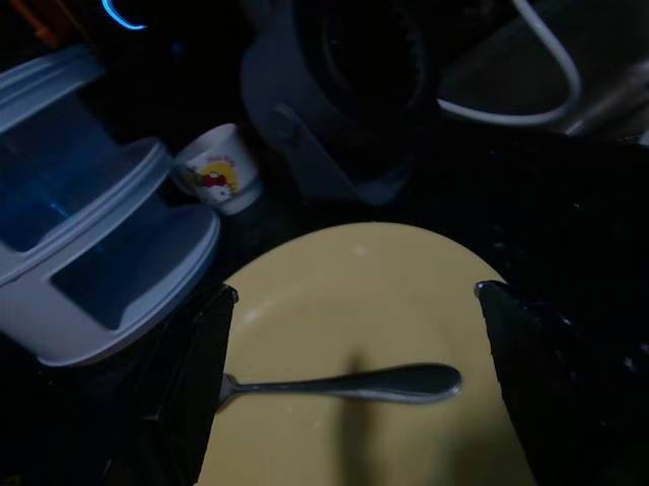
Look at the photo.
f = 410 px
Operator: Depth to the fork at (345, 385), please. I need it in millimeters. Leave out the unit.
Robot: 204
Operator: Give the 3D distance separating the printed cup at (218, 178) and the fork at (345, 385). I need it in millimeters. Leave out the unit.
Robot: 310
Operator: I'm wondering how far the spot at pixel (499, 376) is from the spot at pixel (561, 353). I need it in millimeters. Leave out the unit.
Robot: 24
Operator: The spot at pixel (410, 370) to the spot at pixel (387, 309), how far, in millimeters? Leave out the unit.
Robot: 46
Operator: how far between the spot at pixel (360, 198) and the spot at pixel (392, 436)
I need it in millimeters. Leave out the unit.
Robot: 196
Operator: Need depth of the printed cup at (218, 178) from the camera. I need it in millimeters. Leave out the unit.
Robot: 449
